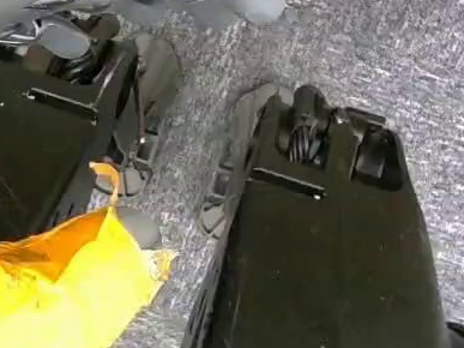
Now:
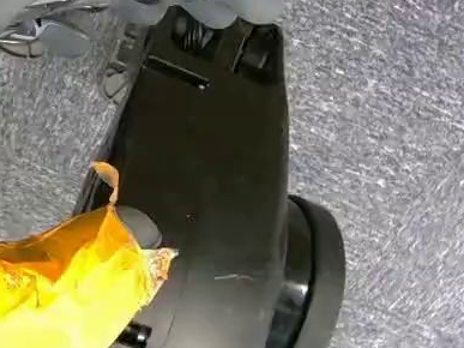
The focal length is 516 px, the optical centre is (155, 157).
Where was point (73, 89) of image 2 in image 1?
[173, 227]
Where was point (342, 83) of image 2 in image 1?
out of view
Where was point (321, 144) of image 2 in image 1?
[453, 271]
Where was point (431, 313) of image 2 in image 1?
out of view
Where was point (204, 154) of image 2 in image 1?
[332, 271]
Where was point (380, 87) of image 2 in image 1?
out of view
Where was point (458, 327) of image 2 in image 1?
out of view
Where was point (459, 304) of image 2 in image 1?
out of view
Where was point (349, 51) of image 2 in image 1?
out of view
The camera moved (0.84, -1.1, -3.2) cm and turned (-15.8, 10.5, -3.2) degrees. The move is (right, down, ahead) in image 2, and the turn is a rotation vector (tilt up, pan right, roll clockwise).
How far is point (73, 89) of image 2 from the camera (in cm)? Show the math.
In image 1: (173, 227)
Lens distortion: small
Without the rotation = (173, 227) rotated by (15.8, -10.5, 3.2) degrees = (77, 82)
Shift in y = 82 - 89 = -7 px, too small to triangulate
Depth by eye ~ 82.9 cm
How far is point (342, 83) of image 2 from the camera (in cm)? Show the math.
In image 1: out of view, so can't triangulate
Depth by eye ~ 84.6 cm
